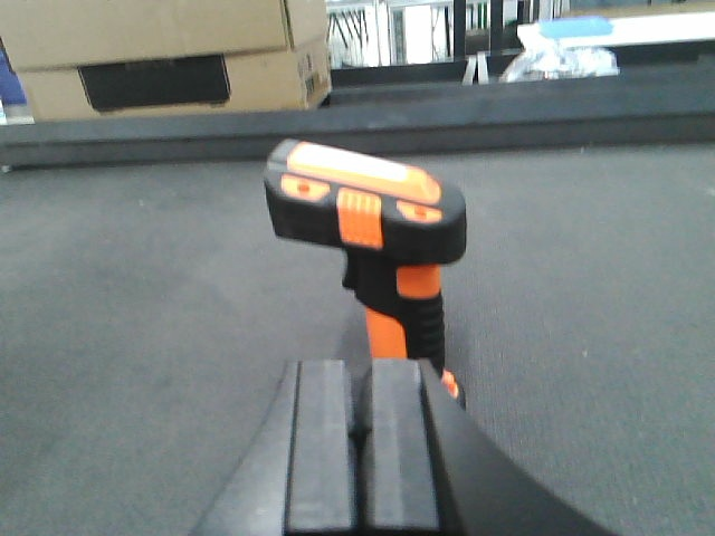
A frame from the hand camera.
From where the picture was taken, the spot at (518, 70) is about 148.4 cm away.
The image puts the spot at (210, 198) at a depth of 76.7 cm.
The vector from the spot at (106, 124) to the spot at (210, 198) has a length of 29.2 cm.
